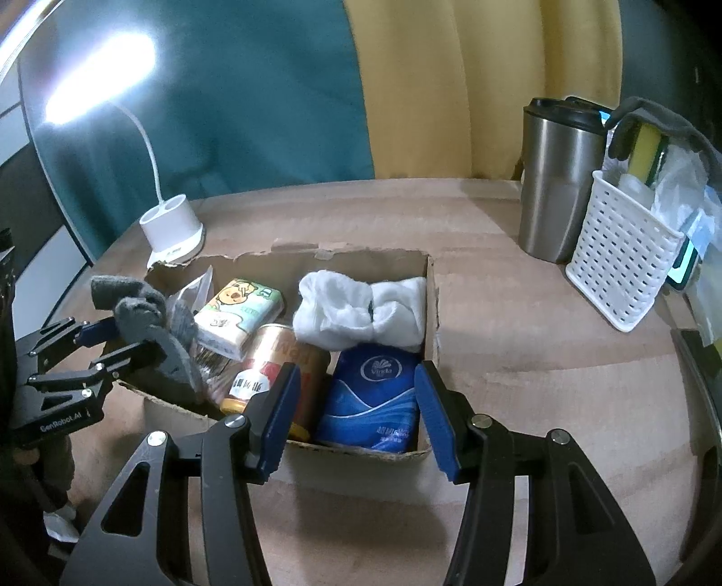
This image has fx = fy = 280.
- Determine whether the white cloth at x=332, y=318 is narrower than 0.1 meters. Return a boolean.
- true
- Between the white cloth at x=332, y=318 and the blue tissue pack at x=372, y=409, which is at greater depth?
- The white cloth is farther.
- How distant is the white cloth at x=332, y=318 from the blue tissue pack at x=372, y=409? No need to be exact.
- About 0.06 meters apart.
